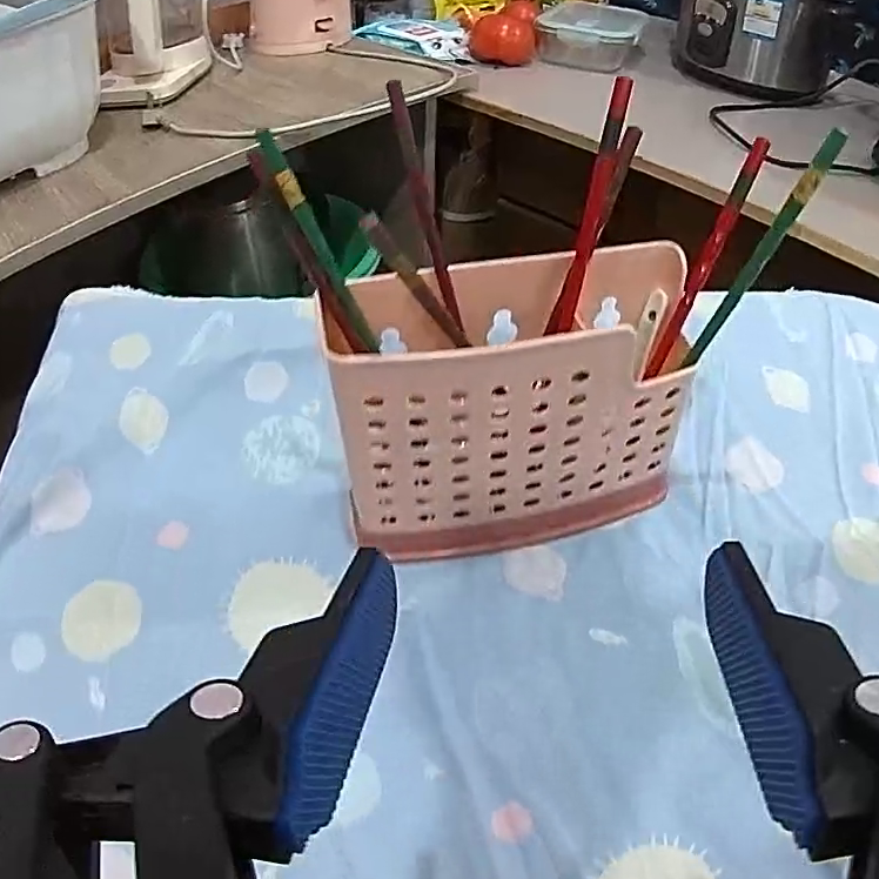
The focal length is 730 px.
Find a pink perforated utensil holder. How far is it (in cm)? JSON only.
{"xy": [496, 447], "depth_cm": 34.6}
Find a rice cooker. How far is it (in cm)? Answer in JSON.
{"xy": [770, 1], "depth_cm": 85.6}
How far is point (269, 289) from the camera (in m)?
0.90
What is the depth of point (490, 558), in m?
0.39
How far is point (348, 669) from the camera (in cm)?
9.4
